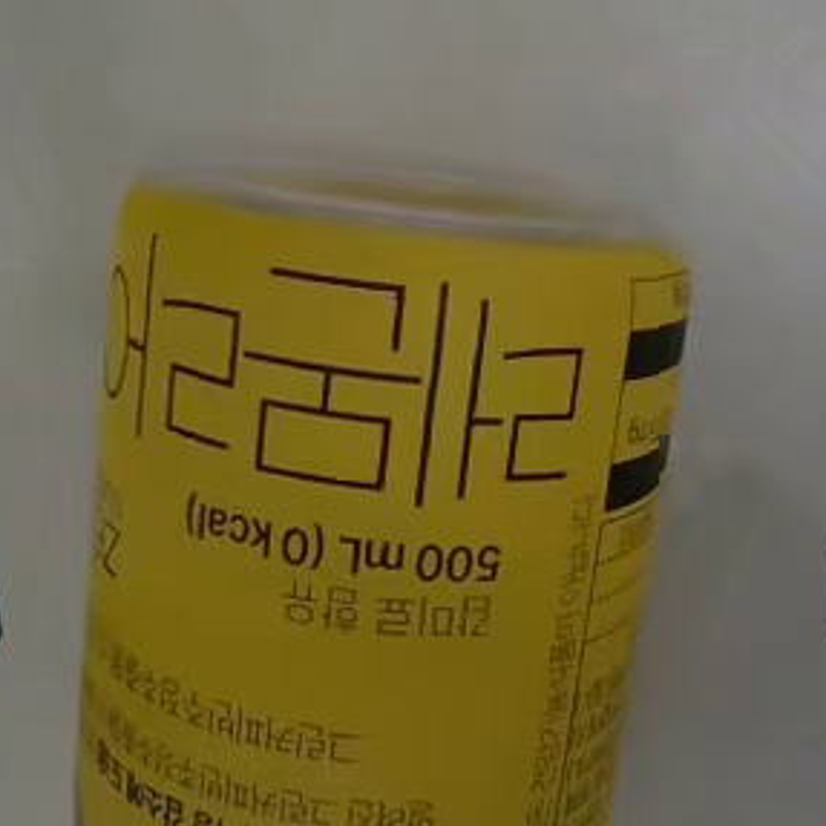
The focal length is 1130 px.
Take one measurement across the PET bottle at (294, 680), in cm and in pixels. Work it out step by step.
Actual size ≈ 5.7 cm
Endpoints: (84, 666), (627, 703)
Size in the image = √((627 − 84)² + (703 − 666)²) = 544 px
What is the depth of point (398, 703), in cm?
10.2
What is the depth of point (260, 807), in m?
0.104
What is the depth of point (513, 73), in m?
0.154
